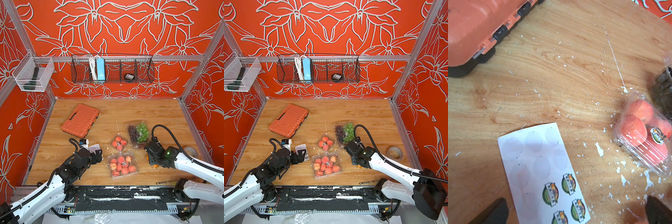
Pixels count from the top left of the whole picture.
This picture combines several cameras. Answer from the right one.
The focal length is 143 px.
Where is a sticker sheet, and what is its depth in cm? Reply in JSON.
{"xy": [536, 176], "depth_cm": 16.0}
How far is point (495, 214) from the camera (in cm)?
8.1
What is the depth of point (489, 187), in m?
0.140
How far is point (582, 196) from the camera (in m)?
0.173
